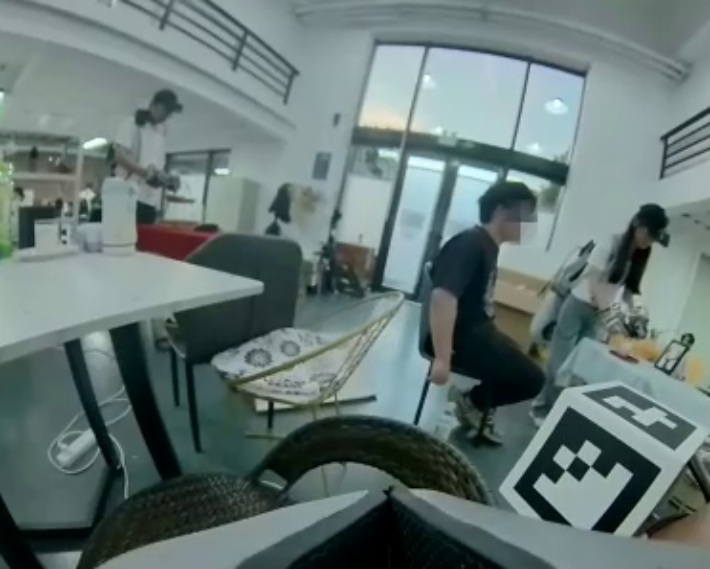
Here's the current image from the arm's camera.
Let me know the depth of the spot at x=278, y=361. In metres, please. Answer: Its depth is about 0.8 meters.
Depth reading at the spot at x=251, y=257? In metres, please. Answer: Somewhere near 0.8 meters.
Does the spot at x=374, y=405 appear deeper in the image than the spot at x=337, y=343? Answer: Yes.
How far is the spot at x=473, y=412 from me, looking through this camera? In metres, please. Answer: I'd say 1.3 meters.
